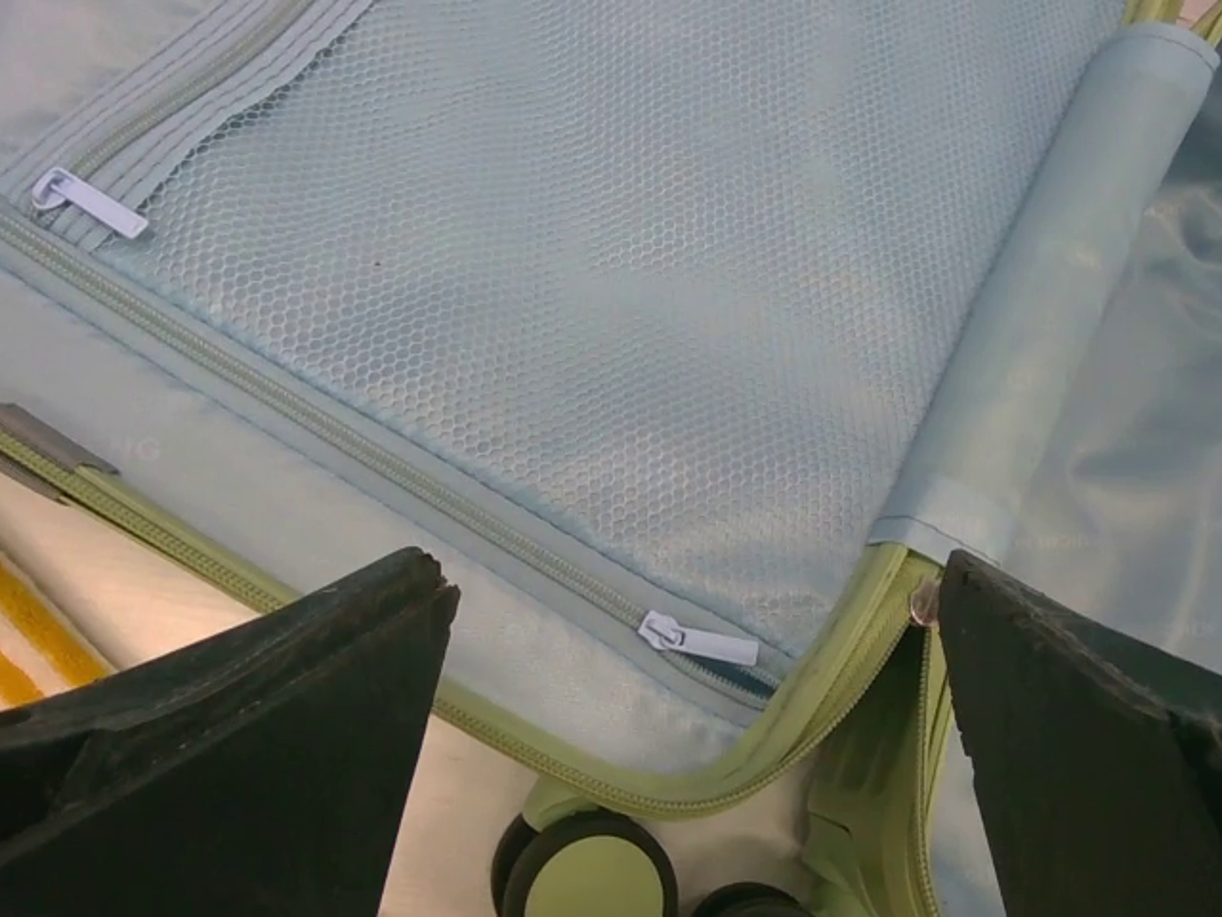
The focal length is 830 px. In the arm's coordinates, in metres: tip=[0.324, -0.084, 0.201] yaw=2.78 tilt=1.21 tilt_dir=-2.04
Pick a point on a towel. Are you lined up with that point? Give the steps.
Towel: at (0, 654)
Going straight down, the gripper lands at: (611, 621)
Error right in the image ≈ -0.181 m
Error up in the image ≈ -0.010 m
Image right, in the arm's axes = (cos(yaw), sin(yaw)) = (cos(2.78), sin(2.78)) = (-0.935, 0.354)
Image up, in the arm's axes = (-sin(yaw), cos(yaw)) = (-0.354, -0.935)
Move = error right × image right + error up × image up = -0.181 × (-0.935, 0.354) + (-0.010) × (-0.354, -0.935) = (0.173, -0.055) m
Goal = tip + move = (0.324, -0.084) + (0.173, -0.055) = (0.497, -0.139) m
Distance to move = √(0.173² + (-0.055)²) = 0.182 m
Lined up (within 0.02 m)? 0.182 ≥ 0.02, so no
